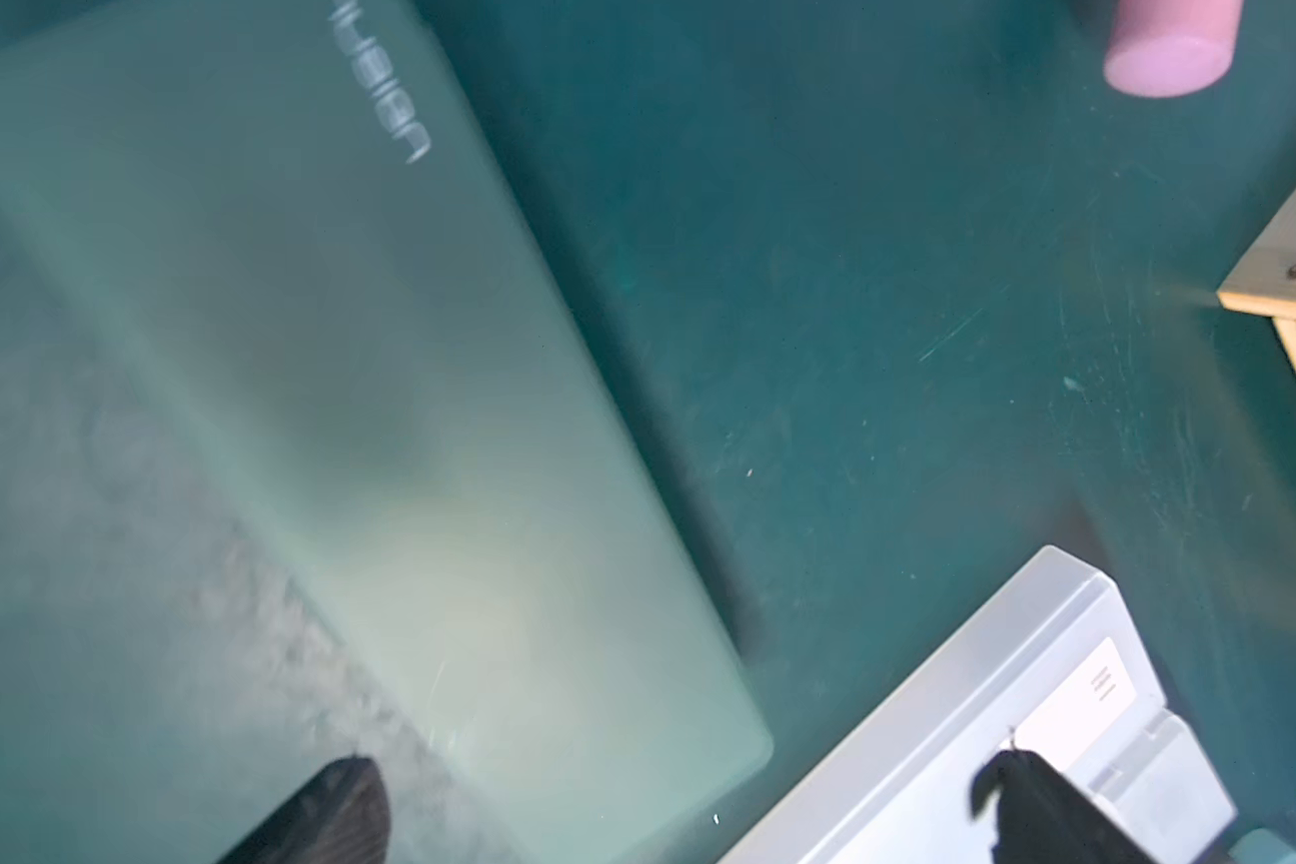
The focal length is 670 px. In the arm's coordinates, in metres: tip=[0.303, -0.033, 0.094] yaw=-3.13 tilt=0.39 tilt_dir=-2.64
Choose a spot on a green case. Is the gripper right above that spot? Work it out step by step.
Green case: at (365, 377)
Going straight down, the gripper lands at: (599, 532)
Offset right in the picture ~ -0.043 m
Offset up in the picture ~ 0.036 m
Picture right, in the arm's axes = (cos(yaw), sin(yaw)) = (cos(-3.13), sin(-3.13)) = (-1.000, -0.012)
Picture up, in the arm's axes = (-sin(yaw), cos(yaw)) = (0.012, -1.000)
Move = offset right * picture right + offset up * picture up = -0.043 * (-1.000, -0.012) + 0.036 * (0.012, -1.000) = (0.043, -0.035) m
Goal = tip + move = (0.303, -0.033) + (0.043, -0.035) = (0.346, -0.068) m
Distance to move = sqrt(0.043**2 + (-0.035)**2) = 0.055 m
Lined up (within 0.02 m)? 0.055 >= 0.02, so no
